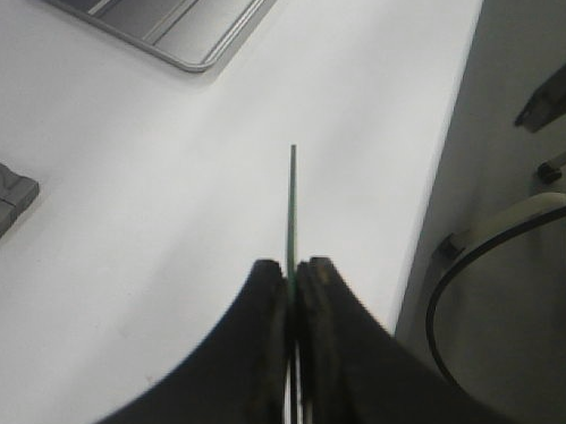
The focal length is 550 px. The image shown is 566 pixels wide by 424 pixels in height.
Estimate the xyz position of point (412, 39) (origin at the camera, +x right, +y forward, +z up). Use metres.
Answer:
(0.116, 0.491, 0.156)

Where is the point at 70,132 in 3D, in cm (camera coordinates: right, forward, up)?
(-13.2, 34.8, 5.0)

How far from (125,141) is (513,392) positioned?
3.696 feet

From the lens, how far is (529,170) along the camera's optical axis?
1566 millimetres

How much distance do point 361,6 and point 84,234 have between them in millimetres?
327

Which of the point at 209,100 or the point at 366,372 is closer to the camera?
the point at 366,372

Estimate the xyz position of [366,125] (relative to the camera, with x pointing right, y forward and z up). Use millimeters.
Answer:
(64, 417, 66)

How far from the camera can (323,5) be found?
1.591ft

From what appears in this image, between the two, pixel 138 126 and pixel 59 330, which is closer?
pixel 59 330

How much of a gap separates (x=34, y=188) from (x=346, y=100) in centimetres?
23.2

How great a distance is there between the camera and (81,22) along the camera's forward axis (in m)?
0.399

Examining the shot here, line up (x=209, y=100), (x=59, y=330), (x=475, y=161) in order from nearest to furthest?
(x=59, y=330) < (x=209, y=100) < (x=475, y=161)

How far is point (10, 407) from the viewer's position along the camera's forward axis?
0.262 metres

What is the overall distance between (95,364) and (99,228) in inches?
3.00

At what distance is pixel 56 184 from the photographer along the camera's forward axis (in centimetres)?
32.6

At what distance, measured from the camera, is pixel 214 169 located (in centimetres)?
36.1

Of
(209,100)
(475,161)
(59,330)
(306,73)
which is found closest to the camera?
(59,330)

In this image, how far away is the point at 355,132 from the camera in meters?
0.411

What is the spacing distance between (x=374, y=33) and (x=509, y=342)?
1009 millimetres

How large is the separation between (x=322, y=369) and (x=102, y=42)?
36.4 centimetres

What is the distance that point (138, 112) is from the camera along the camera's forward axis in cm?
36.9

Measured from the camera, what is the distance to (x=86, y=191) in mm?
329
